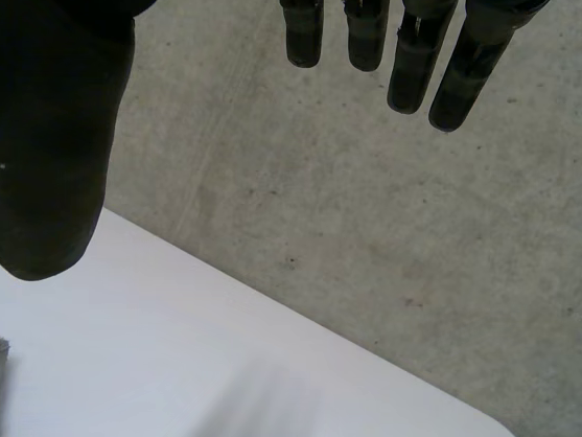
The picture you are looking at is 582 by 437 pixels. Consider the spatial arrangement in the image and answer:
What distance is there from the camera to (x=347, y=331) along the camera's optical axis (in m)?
0.69

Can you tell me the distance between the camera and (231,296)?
664mm

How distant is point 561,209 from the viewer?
595 mm

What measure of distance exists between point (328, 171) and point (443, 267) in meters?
0.23

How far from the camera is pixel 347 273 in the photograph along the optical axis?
680mm

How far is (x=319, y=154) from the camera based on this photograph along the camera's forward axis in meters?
0.66

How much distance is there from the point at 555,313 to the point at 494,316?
8.4cm

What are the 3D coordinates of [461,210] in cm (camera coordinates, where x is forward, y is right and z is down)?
(62.6, 25.8, -1.2)

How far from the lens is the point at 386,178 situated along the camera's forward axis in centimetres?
64.4

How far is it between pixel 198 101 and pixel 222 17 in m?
0.14

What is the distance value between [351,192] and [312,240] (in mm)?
102

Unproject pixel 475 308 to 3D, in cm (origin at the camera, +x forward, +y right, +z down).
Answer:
(64.3, 28.8, 14.1)

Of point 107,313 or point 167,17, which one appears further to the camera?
point 167,17

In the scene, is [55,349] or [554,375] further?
[554,375]

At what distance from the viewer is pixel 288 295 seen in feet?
2.32

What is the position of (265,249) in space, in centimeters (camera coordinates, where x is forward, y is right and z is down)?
(70.6, -4.3, 5.3)

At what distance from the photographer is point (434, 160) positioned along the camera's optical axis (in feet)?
2.05

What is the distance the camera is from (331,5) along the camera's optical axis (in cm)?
62.4

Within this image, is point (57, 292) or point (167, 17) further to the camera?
point (167, 17)

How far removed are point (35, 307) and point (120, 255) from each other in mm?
183

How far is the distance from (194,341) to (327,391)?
19.4 cm
